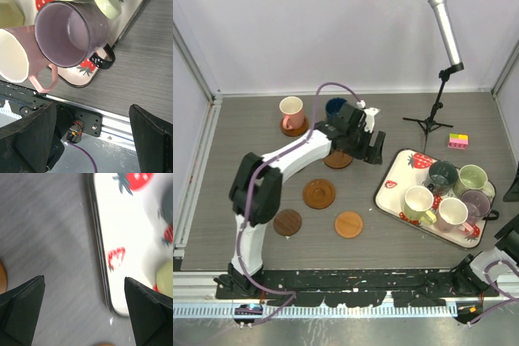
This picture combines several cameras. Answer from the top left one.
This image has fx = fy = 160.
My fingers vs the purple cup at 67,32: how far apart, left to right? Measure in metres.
0.047 m to the left.
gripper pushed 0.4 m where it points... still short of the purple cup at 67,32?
No.
